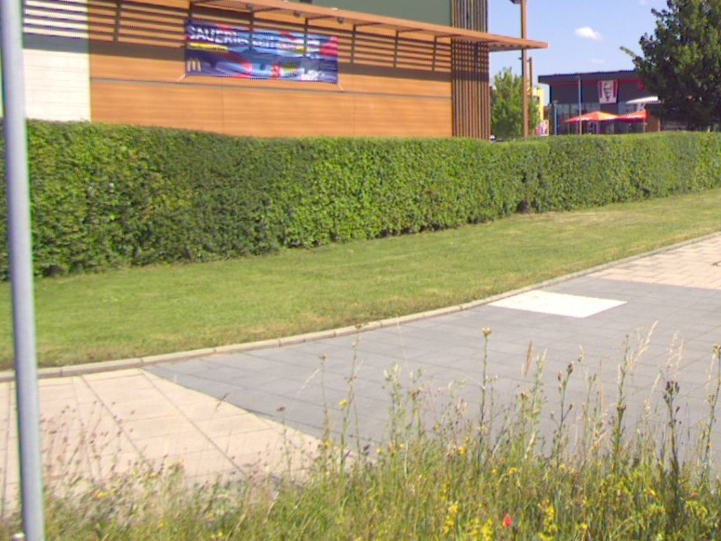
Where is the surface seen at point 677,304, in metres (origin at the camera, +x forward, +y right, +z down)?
(8.46, 2.99, 0.35)

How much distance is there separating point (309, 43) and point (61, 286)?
37.5 ft

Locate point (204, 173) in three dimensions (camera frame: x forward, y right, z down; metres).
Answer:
(11.72, -1.82, -1.14)

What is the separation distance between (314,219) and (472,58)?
12964mm

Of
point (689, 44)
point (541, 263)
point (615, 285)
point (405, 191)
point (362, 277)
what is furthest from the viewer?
point (689, 44)

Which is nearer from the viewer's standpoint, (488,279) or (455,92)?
(488,279)

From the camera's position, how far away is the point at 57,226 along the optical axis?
10.8 meters

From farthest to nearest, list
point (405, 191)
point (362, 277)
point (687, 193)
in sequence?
point (687, 193)
point (405, 191)
point (362, 277)

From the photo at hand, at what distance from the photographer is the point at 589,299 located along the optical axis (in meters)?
8.85

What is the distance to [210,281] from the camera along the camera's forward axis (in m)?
10.2

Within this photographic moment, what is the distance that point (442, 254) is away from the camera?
39.1 feet

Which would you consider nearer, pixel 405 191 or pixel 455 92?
pixel 405 191

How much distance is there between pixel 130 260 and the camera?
1159 cm

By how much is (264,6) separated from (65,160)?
30.2 feet

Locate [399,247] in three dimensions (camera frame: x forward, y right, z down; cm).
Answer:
(1258, 54, -30)

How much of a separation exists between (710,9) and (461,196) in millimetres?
14659

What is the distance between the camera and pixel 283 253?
1226 cm

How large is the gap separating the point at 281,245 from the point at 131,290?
9.82 feet

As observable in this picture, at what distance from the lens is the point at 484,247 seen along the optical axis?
12471 mm

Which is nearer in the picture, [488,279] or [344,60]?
[488,279]

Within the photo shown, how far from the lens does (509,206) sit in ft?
52.6

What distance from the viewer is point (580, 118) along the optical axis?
73.1 meters

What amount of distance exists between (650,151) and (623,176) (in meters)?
1.23
